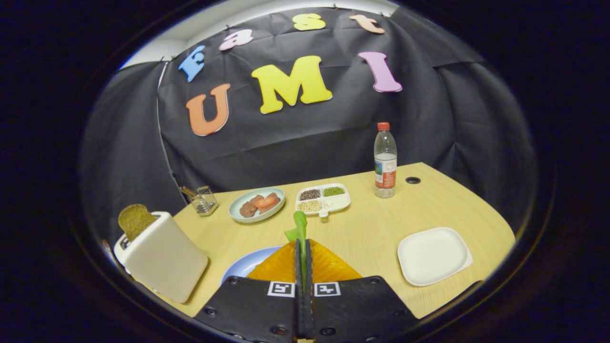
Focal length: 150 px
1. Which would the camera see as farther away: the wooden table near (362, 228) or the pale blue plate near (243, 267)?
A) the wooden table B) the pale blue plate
A
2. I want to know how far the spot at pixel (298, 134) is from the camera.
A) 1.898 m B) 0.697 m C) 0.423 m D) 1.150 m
B
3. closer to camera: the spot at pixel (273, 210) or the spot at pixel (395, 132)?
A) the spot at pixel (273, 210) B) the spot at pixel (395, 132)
A
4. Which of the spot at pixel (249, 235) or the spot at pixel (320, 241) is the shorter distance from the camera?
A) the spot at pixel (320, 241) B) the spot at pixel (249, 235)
A
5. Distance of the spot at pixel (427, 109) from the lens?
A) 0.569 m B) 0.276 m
A
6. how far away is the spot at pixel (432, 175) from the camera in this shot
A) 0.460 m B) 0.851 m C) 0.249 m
A
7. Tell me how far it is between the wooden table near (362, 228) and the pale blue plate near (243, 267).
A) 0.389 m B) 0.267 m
B
